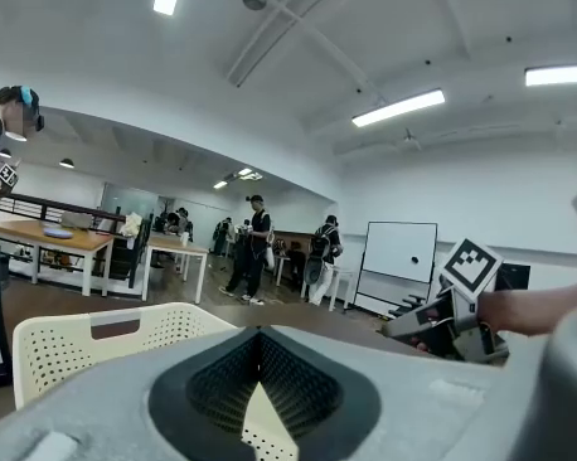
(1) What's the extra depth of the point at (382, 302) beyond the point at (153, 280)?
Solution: 0.65 metres
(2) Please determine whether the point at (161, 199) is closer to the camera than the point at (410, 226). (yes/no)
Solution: No
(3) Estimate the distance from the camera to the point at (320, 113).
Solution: 3.20 metres
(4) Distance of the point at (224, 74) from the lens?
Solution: 2.42 metres
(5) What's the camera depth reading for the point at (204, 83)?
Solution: 2.25 metres
